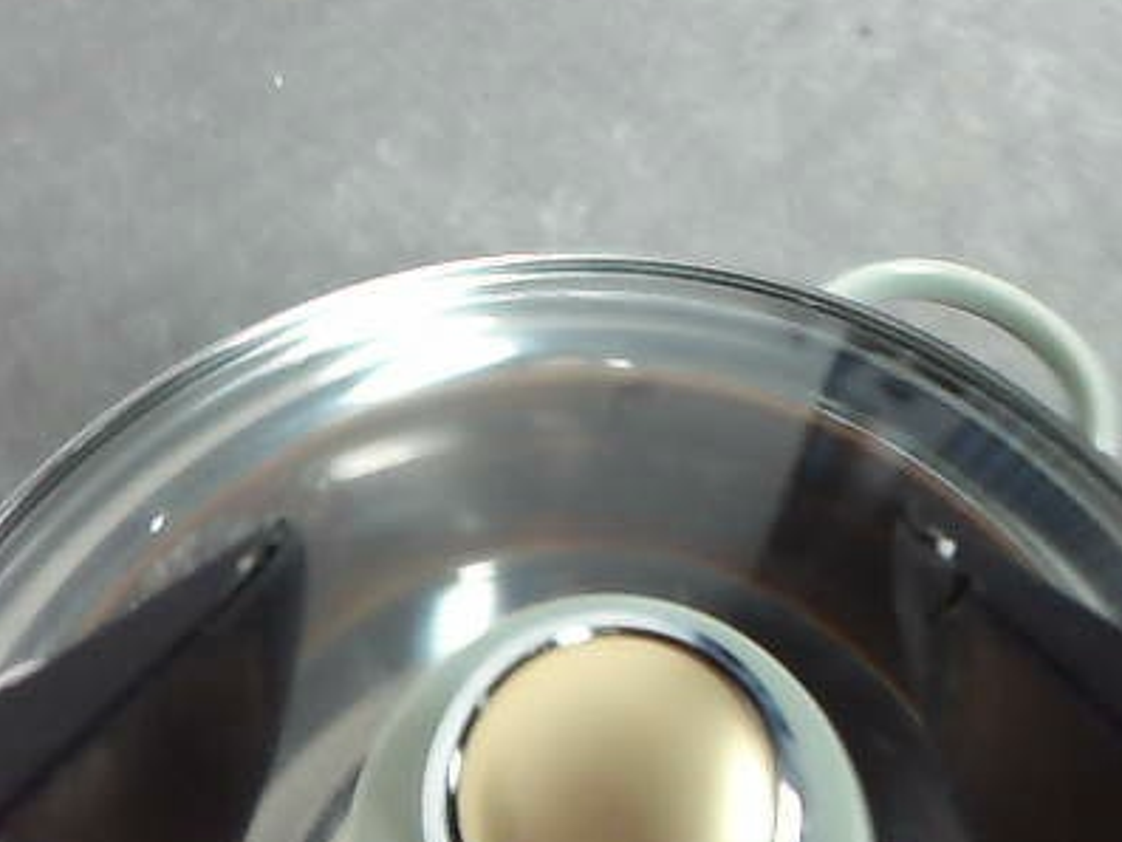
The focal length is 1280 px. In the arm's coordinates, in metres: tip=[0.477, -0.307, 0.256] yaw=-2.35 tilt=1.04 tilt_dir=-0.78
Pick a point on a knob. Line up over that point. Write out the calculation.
Knob: pixel (614, 789)
Spot straight below the gripper: (601, 700)
Gap right in the picture: about 0.001 m
Gap up in the picture: about -0.011 m
Picture right, in the arm's axes = (cos(yaw), sin(yaw)) = (cos(-2.35), sin(-2.35)) = (-0.703, -0.711)
Picture up, in the arm's axes = (-sin(yaw), cos(yaw)) = (0.711, -0.703)
Move = gap right * picture right + gap up * picture up = 0.001 * (-0.703, -0.711) + (-0.011) * (0.711, -0.703) = (-0.009, 0.007) m
Target = tip + move = (0.477, -0.307) + (-0.009, 0.007) = (0.468, -0.300) m
Distance to move = sqrt((-0.009)^2 + 0.007^2) = 0.011 m
Lined up before moving (within 0.02 m)? 0.011 < 0.02, so yes
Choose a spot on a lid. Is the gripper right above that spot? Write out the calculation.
Lid: pixel (521, 439)
Spot straight below the gripper: (601, 700)
Gap right in the picture: about -0.016 m
Gap up in the picture: about 0.082 m
Picture right, in the arm's axes = (cos(yaw), sin(yaw)) = (cos(-2.35), sin(-2.35)) = (-0.703, -0.711)
Picture up, in the arm's axes = (-sin(yaw), cos(yaw)) = (0.711, -0.703)
Move = gap right * picture right + gap up * picture up = -0.016 * (-0.703, -0.711) + 0.082 * (0.711, -0.703) = (0.070, -0.046) m
Target = tip + move = (0.477, -0.307) + (0.070, -0.046) = (0.547, -0.353) m
Distance to move = sqrt(0.070^2 + (-0.046)^2) = 0.084 m
Lined up (within 0.02 m)? 0.084 >= 0.02, so no
